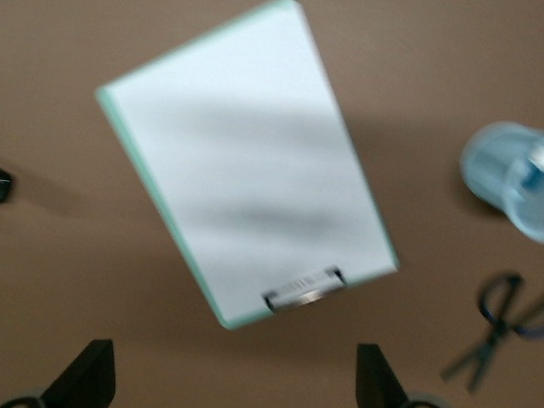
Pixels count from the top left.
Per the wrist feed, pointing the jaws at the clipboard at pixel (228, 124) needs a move up.
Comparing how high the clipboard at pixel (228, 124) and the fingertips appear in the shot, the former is higher.
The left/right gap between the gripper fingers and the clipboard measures 1.0 inches to the left.
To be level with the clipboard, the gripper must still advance 11.2 inches.
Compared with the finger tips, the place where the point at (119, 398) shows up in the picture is lower.
